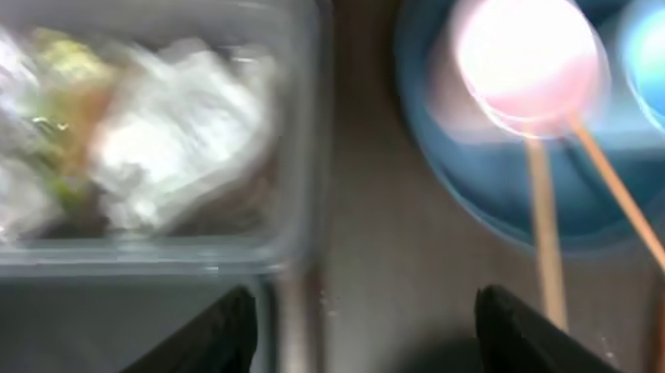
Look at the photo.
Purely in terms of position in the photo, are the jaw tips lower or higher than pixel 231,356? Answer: higher
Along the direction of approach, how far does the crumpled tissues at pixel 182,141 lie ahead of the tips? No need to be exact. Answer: 5 inches
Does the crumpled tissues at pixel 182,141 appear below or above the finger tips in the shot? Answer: above
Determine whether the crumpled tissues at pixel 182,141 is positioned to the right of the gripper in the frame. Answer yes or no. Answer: no
